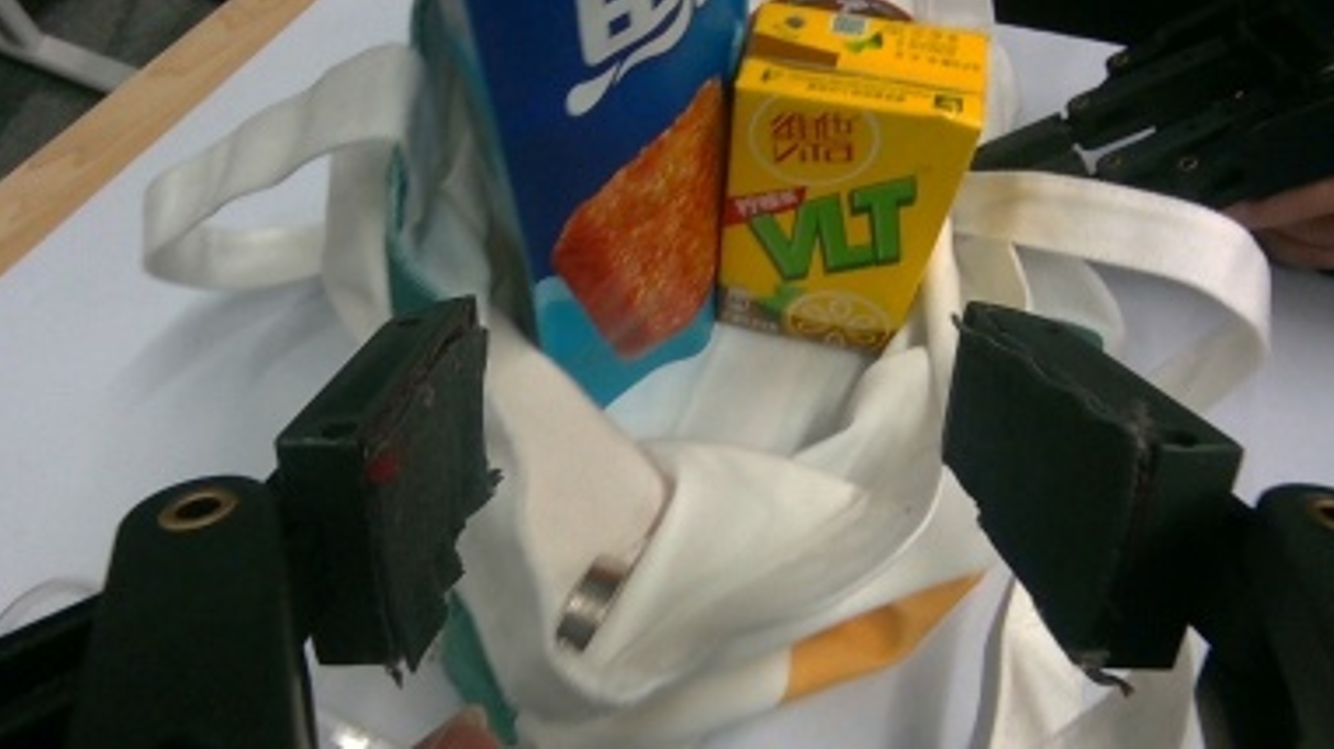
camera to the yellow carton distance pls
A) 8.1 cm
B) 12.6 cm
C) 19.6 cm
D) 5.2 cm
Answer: C
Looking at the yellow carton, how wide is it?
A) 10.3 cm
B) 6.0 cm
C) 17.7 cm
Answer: B
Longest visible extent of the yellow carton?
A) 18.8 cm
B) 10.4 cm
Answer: B
